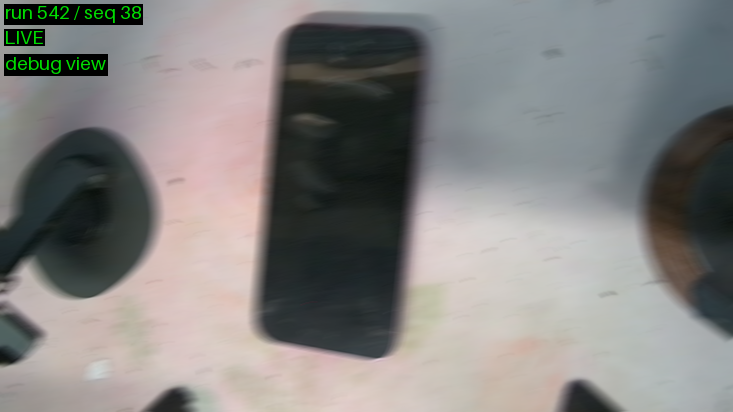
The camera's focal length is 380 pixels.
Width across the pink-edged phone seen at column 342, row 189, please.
Around 7.0 cm across.
